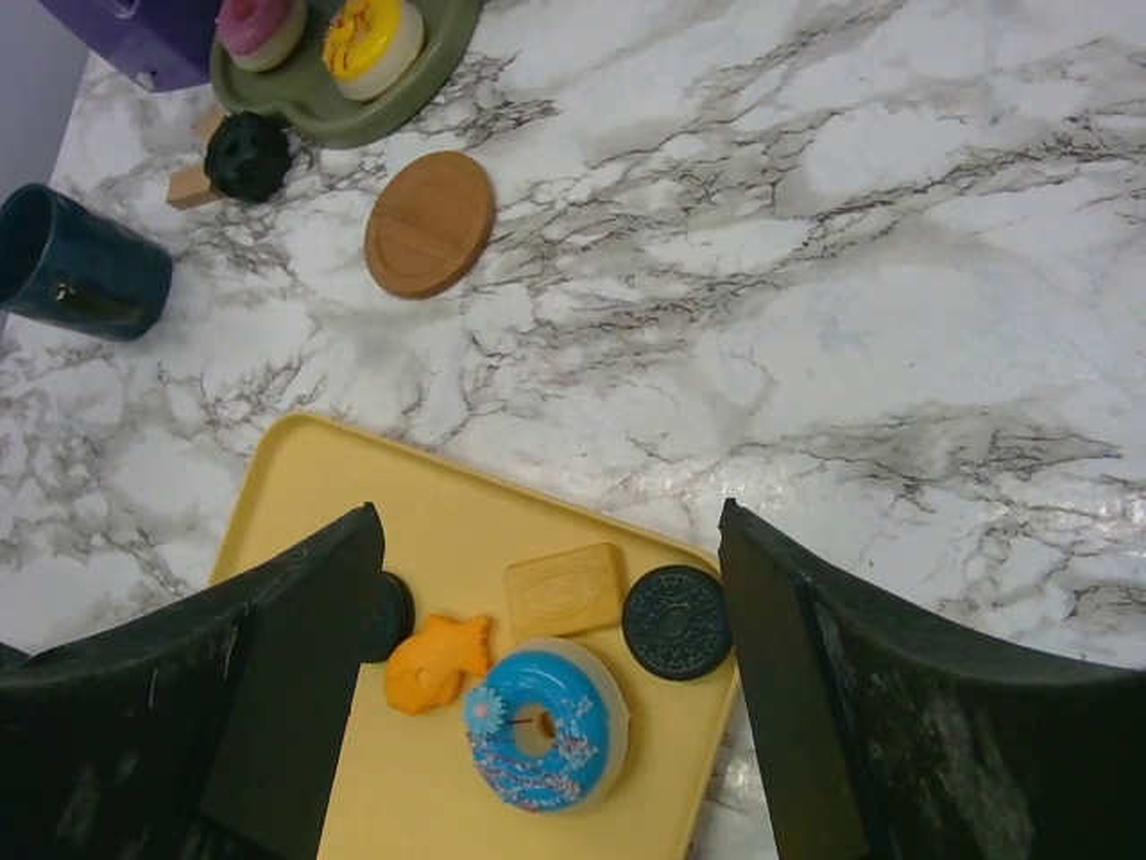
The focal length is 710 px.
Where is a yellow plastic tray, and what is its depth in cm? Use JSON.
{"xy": [412, 798], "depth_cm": 33.2}
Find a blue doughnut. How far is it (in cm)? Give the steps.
Location: (539, 771)
Endpoints: (520, 651), (575, 804)
Span in the image = sqrt((575 - 520)^2 + (804 - 651)^2) = 163 px
Physical span ≈ 6.2 cm
Distance from the camera = focal length * physical span / span in the image = 710 * 6.2 / 163 = 27.0 cm
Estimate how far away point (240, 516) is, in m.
0.417
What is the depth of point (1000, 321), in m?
0.266
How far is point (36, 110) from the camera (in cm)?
66.9
